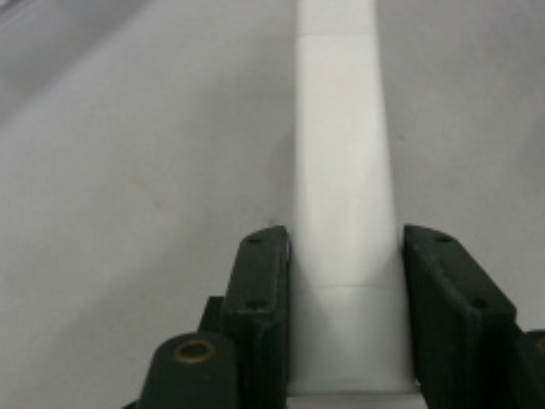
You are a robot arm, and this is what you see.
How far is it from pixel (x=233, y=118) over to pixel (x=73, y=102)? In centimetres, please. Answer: It comes to 4.5 centimetres.
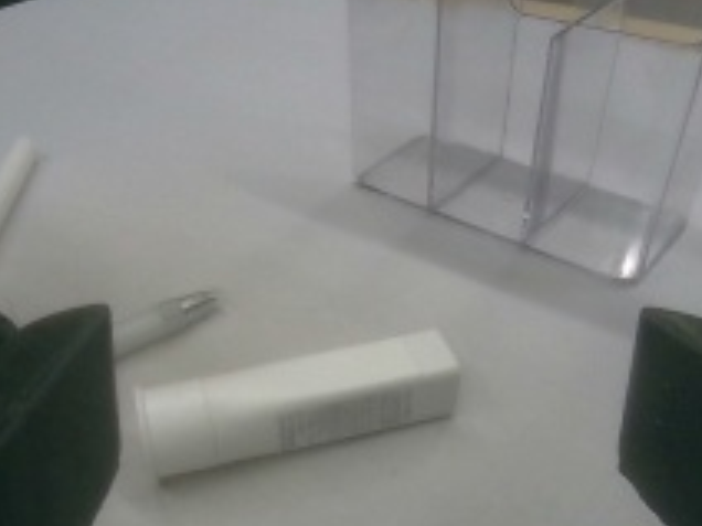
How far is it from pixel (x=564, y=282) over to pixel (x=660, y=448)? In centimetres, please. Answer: It comes to 17.2 centimetres.
